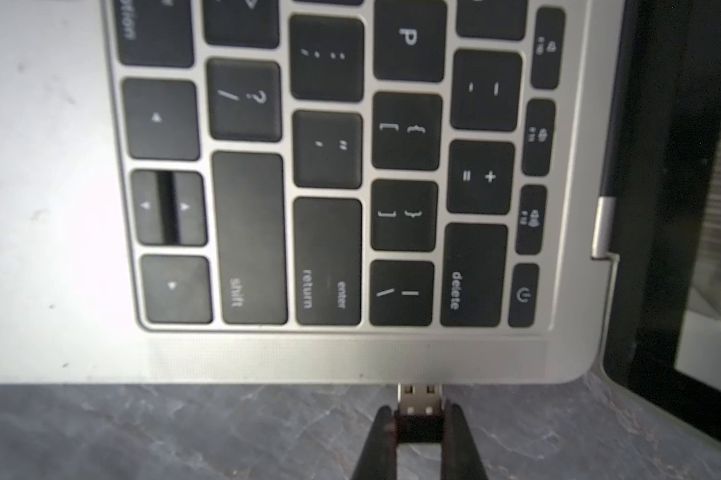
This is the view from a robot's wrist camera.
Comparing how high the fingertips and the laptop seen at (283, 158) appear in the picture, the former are lower.
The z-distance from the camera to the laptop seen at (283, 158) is 3.1 inches.
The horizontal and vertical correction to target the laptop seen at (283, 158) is 1.2 inches to the left and 2.6 inches up.
